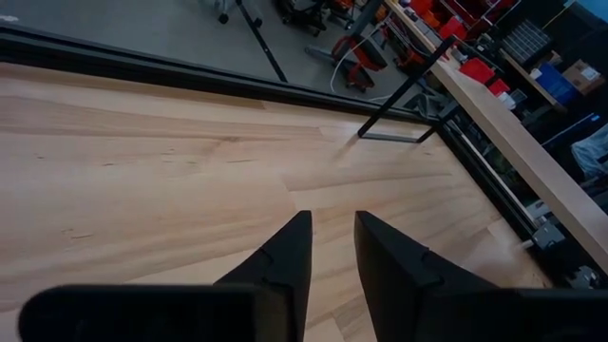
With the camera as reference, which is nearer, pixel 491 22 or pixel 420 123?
pixel 420 123

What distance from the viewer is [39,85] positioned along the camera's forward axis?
8.89 inches

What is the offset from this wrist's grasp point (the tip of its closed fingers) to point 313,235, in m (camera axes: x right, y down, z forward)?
(-0.003, 0.039, 0.183)

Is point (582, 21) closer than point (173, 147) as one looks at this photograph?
No

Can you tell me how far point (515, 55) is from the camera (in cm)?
339.5

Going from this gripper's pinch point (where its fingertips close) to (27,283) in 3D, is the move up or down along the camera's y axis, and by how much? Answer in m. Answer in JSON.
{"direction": "down", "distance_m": 0.037}

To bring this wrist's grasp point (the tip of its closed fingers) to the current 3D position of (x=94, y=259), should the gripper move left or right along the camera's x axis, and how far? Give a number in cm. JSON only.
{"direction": "left", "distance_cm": 13.5}

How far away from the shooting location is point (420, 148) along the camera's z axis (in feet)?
1.930

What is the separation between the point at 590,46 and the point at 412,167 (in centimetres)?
409.7

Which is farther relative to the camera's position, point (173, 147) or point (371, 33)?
point (371, 33)

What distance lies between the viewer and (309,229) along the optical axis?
0.296ft

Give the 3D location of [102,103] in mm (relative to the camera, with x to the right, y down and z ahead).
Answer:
(-166, -58, 248)

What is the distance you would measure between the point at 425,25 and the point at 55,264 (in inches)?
97.43

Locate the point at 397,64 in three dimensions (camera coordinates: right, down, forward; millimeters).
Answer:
(1058, -1274, 3548)

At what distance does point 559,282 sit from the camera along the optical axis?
555mm

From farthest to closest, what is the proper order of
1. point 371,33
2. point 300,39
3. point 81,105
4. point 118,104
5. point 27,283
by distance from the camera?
point 371,33 → point 300,39 → point 118,104 → point 81,105 → point 27,283

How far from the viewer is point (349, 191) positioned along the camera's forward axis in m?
0.368

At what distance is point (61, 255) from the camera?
172 mm

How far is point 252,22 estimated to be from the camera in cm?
245.3

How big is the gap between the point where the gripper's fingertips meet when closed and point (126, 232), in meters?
0.157

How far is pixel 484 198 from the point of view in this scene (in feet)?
2.076

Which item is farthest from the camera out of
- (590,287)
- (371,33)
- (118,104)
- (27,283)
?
(371,33)

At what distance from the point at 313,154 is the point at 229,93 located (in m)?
0.120

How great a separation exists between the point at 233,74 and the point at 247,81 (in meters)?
0.018

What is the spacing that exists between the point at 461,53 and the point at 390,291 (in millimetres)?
2352

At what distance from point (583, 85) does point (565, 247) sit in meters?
3.677

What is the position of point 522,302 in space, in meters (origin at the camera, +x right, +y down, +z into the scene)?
(0.025, 0.015, 0.035)
